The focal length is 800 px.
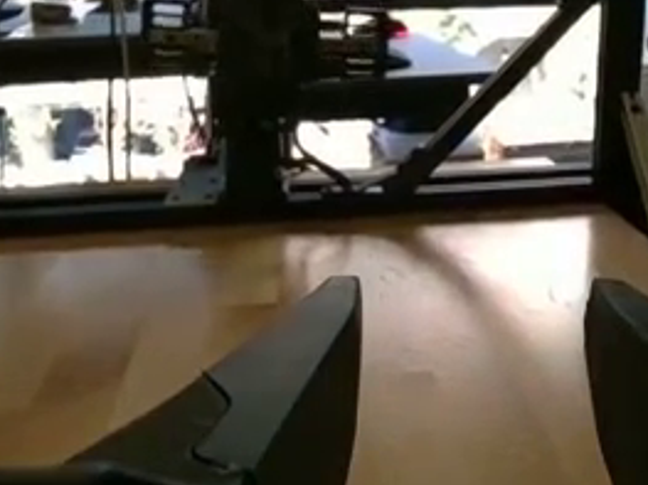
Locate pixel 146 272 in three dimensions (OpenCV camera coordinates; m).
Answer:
(-0.144, 0.023, 0.679)

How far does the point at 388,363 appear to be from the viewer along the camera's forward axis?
51.5 centimetres

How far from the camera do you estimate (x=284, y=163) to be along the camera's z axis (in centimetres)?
78.1

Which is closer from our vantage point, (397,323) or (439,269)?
(397,323)

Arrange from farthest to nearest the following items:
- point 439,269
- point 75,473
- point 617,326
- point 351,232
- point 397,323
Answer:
1. point 351,232
2. point 439,269
3. point 397,323
4. point 617,326
5. point 75,473

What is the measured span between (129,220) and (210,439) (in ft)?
2.41

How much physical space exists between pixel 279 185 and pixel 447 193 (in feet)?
0.55

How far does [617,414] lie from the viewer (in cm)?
9.2

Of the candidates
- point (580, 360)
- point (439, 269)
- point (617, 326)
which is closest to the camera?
point (617, 326)

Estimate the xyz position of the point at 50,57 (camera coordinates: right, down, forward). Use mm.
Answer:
(-365, -250, 1095)

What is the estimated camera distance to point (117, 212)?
30.61 inches

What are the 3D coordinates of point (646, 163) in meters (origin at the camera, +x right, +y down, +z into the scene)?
(0.307, -0.074, 0.729)

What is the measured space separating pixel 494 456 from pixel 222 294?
0.28 metres

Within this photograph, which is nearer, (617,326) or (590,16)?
(617,326)

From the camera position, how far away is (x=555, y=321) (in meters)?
0.55

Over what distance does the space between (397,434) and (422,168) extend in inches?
15.24

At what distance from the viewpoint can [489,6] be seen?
3372mm

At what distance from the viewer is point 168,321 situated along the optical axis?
58.6 cm

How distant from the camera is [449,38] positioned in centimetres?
337.7

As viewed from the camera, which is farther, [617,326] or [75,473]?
[617,326]

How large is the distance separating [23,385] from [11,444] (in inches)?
2.54

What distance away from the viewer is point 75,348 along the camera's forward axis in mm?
558

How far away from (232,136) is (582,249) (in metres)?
0.34
